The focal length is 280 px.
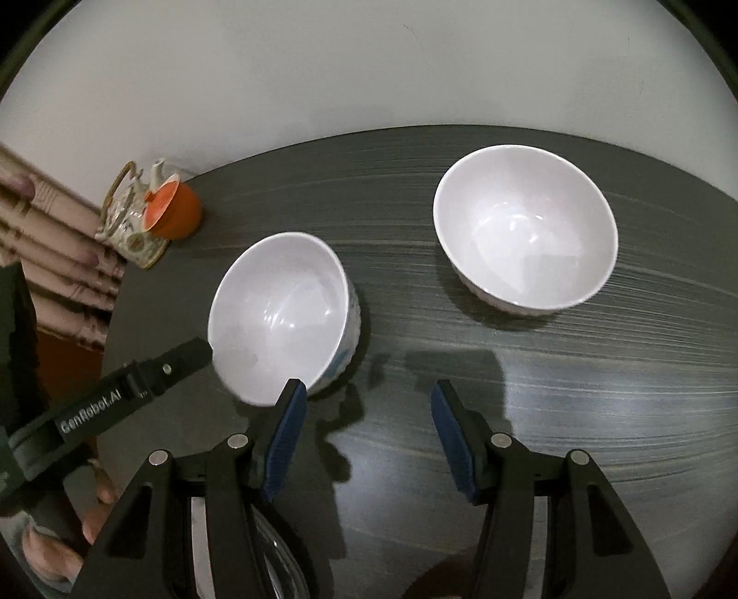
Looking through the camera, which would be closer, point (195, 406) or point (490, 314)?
point (490, 314)

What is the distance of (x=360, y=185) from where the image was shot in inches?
10.46

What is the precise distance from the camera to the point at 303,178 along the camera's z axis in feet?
0.980

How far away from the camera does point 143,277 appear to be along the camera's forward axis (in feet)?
1.252

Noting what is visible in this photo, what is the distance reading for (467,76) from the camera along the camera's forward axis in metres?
0.192

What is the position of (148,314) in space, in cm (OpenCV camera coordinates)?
(-33.6, 0.5, 34.2)

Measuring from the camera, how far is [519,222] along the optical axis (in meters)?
0.188

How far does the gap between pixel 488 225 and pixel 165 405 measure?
0.400 meters

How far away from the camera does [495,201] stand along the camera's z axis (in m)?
0.189

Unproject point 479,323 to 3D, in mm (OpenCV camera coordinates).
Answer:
(81, 9, 192)

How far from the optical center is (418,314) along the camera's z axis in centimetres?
20.9

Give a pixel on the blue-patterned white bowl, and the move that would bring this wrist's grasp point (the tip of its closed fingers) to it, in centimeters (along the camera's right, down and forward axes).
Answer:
(281, 317), offset (-7.1, -3.1, 9.7)

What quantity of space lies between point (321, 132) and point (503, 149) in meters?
0.245

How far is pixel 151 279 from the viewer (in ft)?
1.198

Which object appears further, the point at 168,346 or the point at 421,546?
the point at 168,346

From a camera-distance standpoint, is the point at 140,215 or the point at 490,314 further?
the point at 140,215

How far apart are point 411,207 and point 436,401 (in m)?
0.186

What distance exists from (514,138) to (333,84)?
0.200 m
